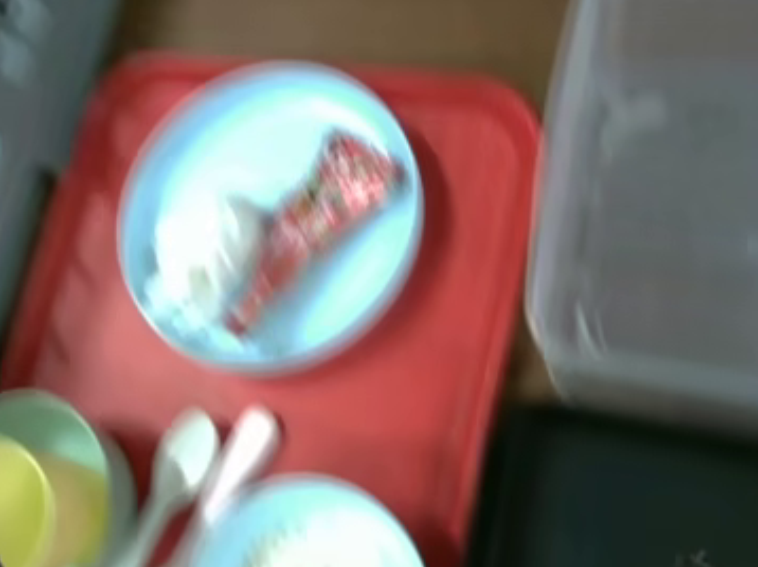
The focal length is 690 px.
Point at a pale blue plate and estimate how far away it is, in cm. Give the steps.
Position in the image: (236, 144)
Opposite edges: (121, 217), (420, 217)
Apparent span = 420 - 121 = 299 px
True span ~ 18.4 cm
Depth = focal length * true span / apparent span = 690 * 18.4 / 299 = 42.5 cm
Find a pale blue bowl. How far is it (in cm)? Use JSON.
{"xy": [301, 496], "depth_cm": 33.7}
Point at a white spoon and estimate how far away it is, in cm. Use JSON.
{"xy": [187, 449], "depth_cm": 39.2}
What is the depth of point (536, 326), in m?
0.263
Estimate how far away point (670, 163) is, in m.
0.358
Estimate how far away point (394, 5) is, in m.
0.433
